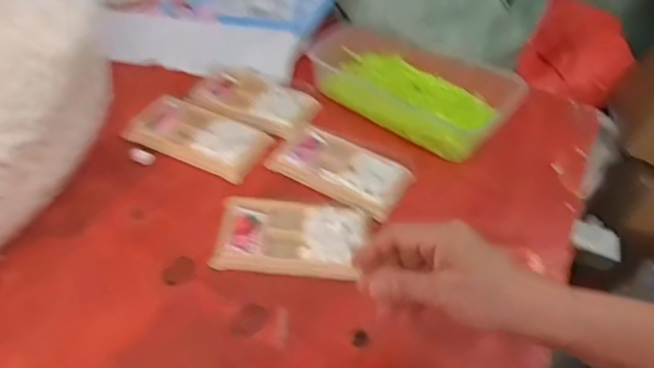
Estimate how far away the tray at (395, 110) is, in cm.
64.5
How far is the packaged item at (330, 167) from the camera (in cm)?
54.7
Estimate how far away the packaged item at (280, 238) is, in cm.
47.5
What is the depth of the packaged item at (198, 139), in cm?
56.4
